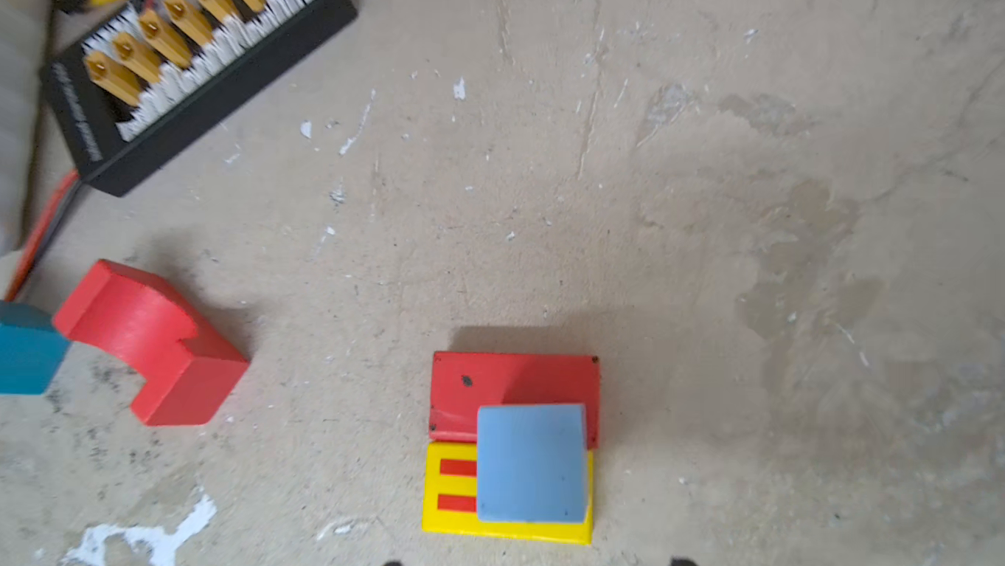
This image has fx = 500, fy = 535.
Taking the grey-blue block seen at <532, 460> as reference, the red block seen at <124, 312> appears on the left side in the photo.
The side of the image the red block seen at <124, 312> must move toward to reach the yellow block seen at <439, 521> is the right.
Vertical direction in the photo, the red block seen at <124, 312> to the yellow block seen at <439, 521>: down.
